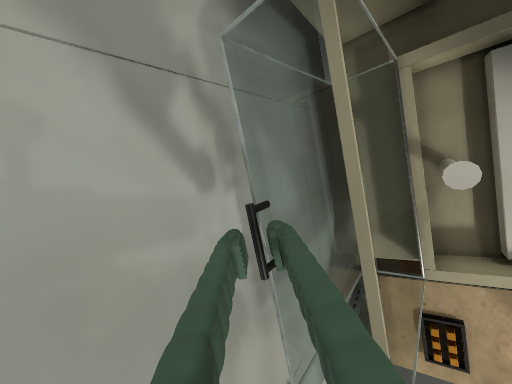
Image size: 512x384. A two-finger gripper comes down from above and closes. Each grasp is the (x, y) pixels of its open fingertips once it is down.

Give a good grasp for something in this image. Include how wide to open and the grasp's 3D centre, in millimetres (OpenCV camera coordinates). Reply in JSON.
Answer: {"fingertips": [[439, 186], [479, 158]], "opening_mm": 68, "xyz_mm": [351, -33, 376]}

